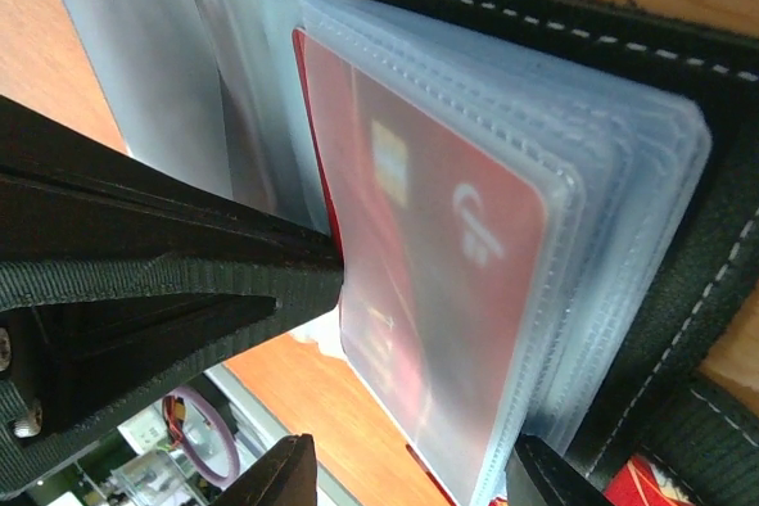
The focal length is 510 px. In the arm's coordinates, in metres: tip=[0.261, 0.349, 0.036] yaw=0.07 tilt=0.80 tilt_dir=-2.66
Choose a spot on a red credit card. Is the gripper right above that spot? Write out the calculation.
Red credit card: pixel (441, 227)
Going straight down, the gripper lands at: (443, 429)
Gap right in the image: about -0.003 m
Gap up in the image: about 0.048 m
Image right, in the arm's axes = (cos(yaw), sin(yaw)) = (cos(0.07), sin(0.07)) = (0.998, 0.070)
Image up, in the arm's axes = (-sin(yaw), cos(yaw)) = (-0.070, 0.998)
Move = gap right * image right + gap up * image up = -0.003 * (0.998, 0.070) + 0.048 * (-0.070, 0.998) = (-0.006, 0.048) m
Target = tip + move = (0.261, 0.349) + (-0.006, 0.048) = (0.255, 0.397) m
Length of the move = sqrt((-0.006)^2 + 0.048^2) = 0.048 m
Lined up (within 0.02 m)? 0.048 >= 0.02, so no
